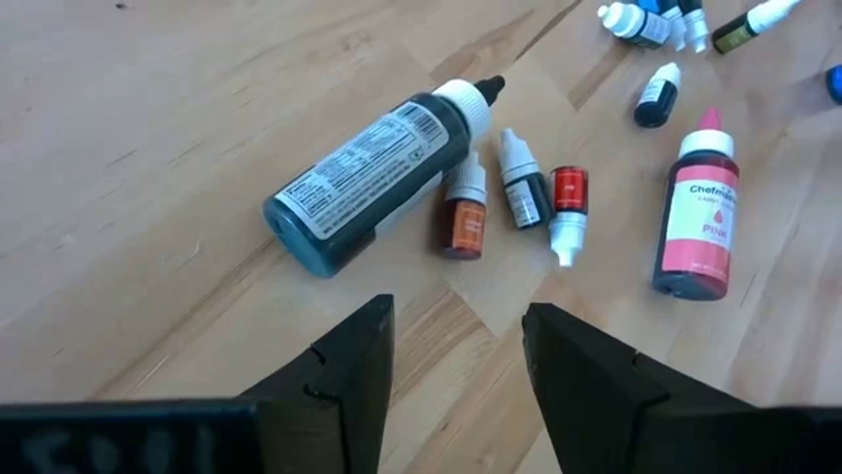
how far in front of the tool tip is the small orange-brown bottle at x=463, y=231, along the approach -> Approximately 8.2 centimetres
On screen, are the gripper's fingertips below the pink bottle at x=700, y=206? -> Yes
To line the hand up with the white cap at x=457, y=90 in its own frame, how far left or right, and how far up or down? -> Right by 0.4 centimetres / up by 5.5 centimetres
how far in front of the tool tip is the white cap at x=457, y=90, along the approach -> Approximately 9.7 centimetres
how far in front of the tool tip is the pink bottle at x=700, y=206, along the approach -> Approximately 13.2 centimetres
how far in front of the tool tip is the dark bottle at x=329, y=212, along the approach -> Approximately 4.5 centimetres
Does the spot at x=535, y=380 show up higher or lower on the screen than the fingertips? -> Lower
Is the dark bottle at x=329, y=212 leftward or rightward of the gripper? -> Left
